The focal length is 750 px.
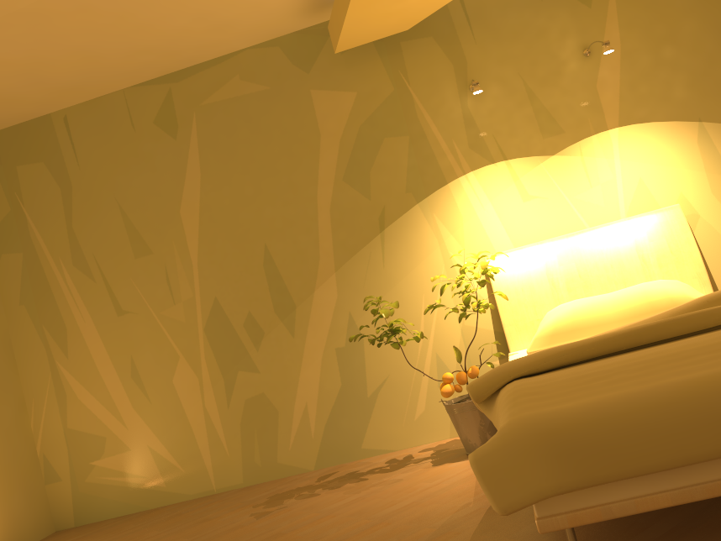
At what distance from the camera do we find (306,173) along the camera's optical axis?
4173 millimetres

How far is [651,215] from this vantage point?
12.3 feet

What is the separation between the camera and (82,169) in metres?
4.43

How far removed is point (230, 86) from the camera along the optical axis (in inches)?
168

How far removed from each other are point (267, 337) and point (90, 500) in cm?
144

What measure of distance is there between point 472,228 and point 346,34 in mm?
1202

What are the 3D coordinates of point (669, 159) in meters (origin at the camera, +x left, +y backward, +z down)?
(-1.60, -3.81, -0.58)

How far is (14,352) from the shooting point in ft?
14.7

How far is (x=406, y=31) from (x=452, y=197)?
955 mm

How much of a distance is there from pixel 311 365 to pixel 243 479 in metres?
0.75

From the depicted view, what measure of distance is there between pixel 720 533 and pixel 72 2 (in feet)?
10.4

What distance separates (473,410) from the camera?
11.1 feet

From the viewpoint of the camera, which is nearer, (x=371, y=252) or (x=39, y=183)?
(x=371, y=252)

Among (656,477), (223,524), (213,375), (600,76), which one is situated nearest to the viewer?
(656,477)

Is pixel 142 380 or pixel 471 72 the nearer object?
pixel 471 72

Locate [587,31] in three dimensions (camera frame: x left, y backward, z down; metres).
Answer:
(-1.20, -3.90, -1.26)

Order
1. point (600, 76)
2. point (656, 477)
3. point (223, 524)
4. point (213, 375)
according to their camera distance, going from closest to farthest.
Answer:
point (656, 477) → point (223, 524) → point (600, 76) → point (213, 375)

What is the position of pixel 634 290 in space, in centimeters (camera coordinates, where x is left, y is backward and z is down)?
(-122, -330, 9)

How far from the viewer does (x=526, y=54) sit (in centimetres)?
396

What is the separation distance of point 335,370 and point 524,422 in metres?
2.51

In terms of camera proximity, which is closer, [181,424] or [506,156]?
[506,156]

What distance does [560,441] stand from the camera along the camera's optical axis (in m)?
1.62

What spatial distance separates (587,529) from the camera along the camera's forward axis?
82.8 inches
